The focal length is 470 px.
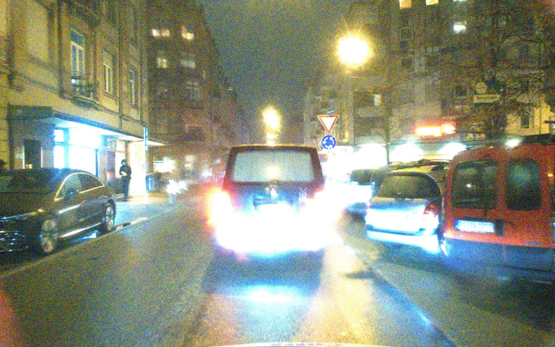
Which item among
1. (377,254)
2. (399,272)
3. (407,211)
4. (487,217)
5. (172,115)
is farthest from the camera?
(172,115)

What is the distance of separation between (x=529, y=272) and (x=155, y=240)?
7.70 meters

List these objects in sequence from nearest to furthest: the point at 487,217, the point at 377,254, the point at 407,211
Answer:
the point at 487,217, the point at 407,211, the point at 377,254

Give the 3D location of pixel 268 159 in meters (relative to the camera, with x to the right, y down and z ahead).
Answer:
(-0.22, -0.18, 7.56)

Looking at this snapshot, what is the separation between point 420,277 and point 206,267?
343cm

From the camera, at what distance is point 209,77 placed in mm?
62212

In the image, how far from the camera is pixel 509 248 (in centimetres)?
531

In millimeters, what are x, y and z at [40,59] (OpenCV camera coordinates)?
(-8401, -3680, 16207)

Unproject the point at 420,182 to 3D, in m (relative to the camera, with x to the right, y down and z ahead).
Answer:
(2.35, 0.20, 7.90)

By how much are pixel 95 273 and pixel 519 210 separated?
583 centimetres

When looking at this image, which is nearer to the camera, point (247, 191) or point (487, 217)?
point (487, 217)

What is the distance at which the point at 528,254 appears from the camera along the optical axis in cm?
509

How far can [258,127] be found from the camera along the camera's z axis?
756 centimetres

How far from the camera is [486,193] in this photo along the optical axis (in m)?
5.55

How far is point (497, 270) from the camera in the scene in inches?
210

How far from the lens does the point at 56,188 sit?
9058 mm

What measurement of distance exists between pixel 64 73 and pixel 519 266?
17356 mm

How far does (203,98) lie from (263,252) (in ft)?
155

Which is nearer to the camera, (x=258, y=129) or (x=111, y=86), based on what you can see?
(x=258, y=129)

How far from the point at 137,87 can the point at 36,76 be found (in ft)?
41.2

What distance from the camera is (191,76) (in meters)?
51.9

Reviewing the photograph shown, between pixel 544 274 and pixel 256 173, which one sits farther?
pixel 256 173

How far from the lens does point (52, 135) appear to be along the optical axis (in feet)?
54.7
